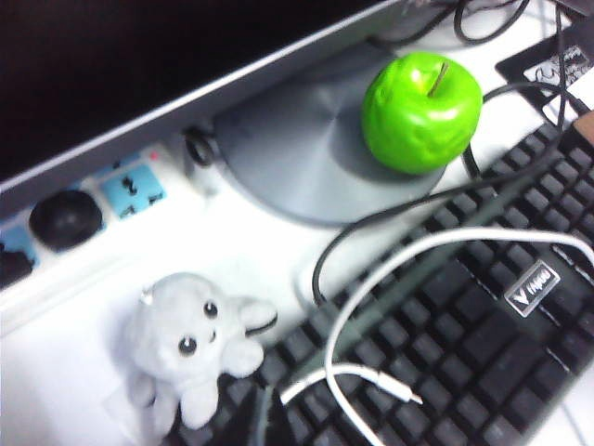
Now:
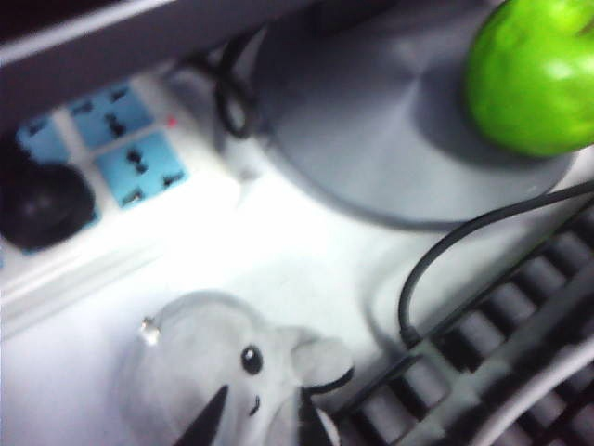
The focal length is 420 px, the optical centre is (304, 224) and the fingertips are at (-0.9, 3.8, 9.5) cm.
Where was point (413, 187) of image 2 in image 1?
[329, 197]
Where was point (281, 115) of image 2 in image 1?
[233, 148]
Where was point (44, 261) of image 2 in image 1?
[69, 258]
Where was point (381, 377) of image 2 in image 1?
[299, 324]
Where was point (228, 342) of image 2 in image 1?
[196, 299]
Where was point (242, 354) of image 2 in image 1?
[204, 306]
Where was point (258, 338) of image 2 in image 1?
[215, 297]
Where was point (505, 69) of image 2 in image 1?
[380, 117]
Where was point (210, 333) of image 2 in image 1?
[185, 294]
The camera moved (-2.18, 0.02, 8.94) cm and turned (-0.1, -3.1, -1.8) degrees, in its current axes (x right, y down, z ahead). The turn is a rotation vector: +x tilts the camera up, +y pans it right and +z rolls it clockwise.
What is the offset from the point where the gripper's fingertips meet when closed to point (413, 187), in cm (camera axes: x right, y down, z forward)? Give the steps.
In image 1: (329, 197)
Lens distortion: small
Corrected for the turn = (329, 197) rotated by (0.1, 3.1, 1.8) degrees = (353, 197)
Shift in x = 353 - 413 = -60 px
Pixels from centre = 353 - 304 = 49 px
Depth = (focal length × move right - pixels from centre × move ahead) / shift = (420 × (-2.18) - 49 × 8.94) / (-60) = (-915.6 - 438.06) / (-60) = -1353.66 / (-60) = 22.6 cm
Right of the camera = (x - centre x) × depth / focal length = (413 - 304) × 22.6 / 420 = 5.9 cm
Down from the camera = (y - centre y) × depth / focal length = (187 - 224) × 22.6 / 420 = -2.0 cm
Offset = (right, down, depth) - fingertips = (5.9, -2.0, 22.6) - (-0.9, 3.8, 9.5) = (6.8, -5.8, 13.1) cm
Would the fingertips close on that exact spot? no
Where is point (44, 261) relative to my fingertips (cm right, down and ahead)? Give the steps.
In image 1: (69, 258)
Lens distortion: small
Corrected for the turn = (69, 258) rotated by (0.1, 3.1, 1.8) degrees = (97, 249)
Shift in x = 97 - 44 = 53 px
Pixels from centre = 97 - 304 = -207 px
Depth = (focal length × move right - pixels from centre × move ahead) / shift = (420 × (-2.18) - (-207) × 8.94) / 53 = (-915.6 - (-1850.58)) / 53 = 934.98 / 53 = 17.6 cm
Right of the camera = (x - centre x) × depth / focal length = (44 - 304) × 17.6 / 420 = -10.9 cm
Down from the camera = (y - centre y) × depth / focal length = (261 - 224) × 17.6 / 420 = 1.6 cm
Offset = (right, down, depth) - fingertips = (-10.9, 1.6, 17.6) - (-0.9, 3.8, 9.5) = (-10.0, -2.2, 8.1) cm
Would the fingertips close on that exact spot? no
